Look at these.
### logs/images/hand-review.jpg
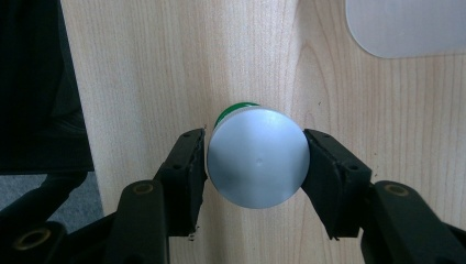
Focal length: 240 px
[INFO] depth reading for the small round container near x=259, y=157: 9cm
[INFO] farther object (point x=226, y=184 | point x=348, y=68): point x=348, y=68
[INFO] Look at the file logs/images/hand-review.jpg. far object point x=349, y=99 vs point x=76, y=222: point x=76, y=222
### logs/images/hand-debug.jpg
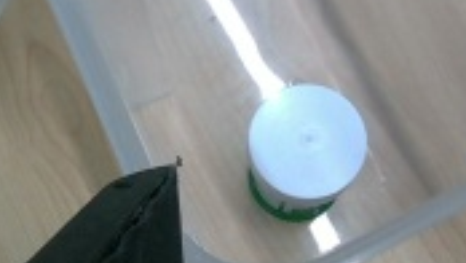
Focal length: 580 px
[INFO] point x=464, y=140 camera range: 25cm
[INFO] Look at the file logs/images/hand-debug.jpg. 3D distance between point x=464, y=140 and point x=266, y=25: 11cm
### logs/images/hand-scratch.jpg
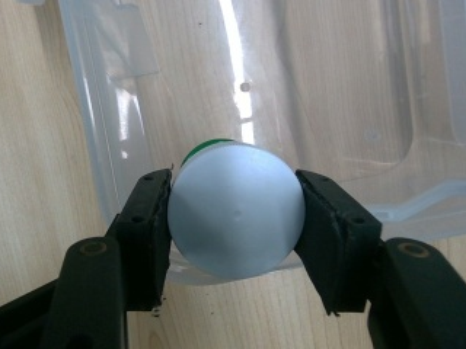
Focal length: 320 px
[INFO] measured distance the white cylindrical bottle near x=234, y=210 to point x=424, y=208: 20cm
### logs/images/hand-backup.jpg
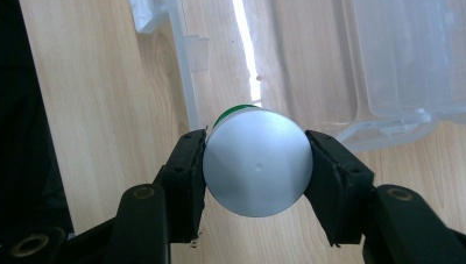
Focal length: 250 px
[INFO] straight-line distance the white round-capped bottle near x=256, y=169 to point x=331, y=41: 25cm
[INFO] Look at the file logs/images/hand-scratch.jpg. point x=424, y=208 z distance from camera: 23cm
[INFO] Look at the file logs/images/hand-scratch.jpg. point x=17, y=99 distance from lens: 19cm
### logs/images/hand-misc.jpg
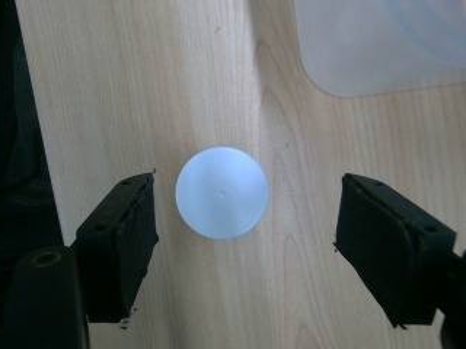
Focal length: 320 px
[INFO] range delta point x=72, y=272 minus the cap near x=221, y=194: -8cm
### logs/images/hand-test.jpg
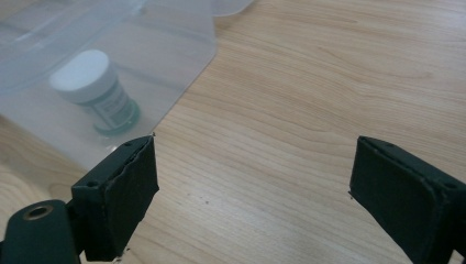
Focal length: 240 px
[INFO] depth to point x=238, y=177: 17cm
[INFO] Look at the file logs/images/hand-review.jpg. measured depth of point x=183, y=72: 14cm
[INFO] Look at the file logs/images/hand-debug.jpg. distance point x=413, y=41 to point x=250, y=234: 12cm
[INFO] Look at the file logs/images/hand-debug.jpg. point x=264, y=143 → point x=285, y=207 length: 4cm
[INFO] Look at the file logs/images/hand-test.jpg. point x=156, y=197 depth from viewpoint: 17cm
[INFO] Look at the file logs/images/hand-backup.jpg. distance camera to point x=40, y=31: 26cm
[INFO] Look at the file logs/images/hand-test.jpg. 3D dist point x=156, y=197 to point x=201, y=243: 5cm
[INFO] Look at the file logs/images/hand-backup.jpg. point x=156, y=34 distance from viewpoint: 27cm
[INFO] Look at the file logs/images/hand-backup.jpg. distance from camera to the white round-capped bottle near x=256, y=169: 9cm
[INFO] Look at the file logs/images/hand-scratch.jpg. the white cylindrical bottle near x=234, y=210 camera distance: 9cm
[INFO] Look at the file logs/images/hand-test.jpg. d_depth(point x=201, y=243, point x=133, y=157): 7cm
